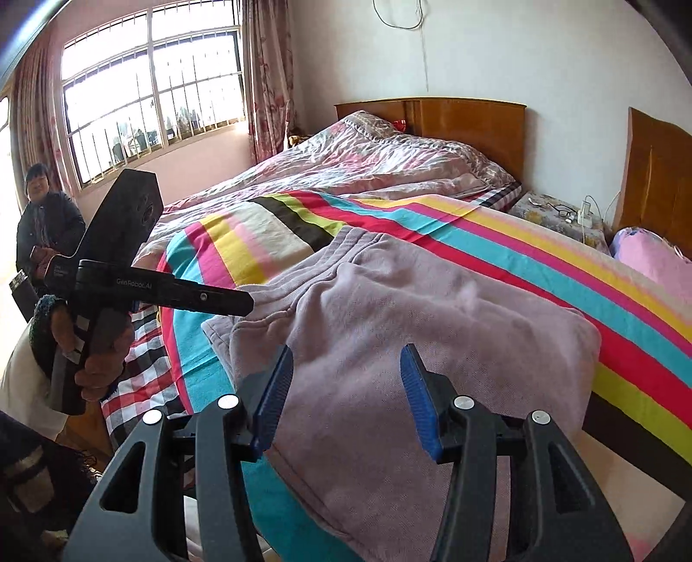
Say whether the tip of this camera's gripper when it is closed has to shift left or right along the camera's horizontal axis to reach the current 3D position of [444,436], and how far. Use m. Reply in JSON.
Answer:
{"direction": "right", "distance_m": 0.025}

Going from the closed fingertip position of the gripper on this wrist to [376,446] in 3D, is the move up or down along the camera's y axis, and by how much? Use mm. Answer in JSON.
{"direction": "down", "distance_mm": 51}

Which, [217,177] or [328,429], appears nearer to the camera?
[328,429]

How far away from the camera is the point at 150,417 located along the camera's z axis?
0.187ft

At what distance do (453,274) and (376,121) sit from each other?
1.705 metres

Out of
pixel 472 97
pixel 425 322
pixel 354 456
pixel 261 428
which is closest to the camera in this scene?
pixel 261 428

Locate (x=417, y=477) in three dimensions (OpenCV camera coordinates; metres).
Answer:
(0.035, 0.099, 0.109)

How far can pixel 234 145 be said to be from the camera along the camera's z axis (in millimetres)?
1897

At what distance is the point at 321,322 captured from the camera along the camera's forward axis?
0.674 feet

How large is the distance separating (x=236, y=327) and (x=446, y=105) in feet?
5.540

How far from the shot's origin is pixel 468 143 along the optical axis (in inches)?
51.39

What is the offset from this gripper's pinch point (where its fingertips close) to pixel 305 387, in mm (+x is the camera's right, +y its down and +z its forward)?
(-30, 31, 38)

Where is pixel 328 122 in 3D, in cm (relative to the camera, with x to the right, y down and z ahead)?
(-18.7, -148.4, 209.3)

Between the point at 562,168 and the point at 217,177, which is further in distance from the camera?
the point at 217,177

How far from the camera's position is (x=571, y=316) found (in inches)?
7.01

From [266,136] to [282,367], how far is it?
2.321m

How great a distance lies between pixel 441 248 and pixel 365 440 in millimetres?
313

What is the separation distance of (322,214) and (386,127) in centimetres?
136.2

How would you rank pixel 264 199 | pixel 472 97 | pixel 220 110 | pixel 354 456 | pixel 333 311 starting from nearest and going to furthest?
pixel 354 456, pixel 333 311, pixel 264 199, pixel 472 97, pixel 220 110

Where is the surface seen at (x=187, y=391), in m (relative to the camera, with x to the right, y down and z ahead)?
(-0.169, 0.110, 0.226)

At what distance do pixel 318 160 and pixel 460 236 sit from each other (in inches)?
54.04

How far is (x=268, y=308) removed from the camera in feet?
0.764

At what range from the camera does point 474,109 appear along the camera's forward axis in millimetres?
1152

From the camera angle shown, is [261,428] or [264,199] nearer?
[261,428]

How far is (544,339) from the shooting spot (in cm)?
16.1

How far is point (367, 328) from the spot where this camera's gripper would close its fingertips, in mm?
60

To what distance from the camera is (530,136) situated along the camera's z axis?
3.406 feet
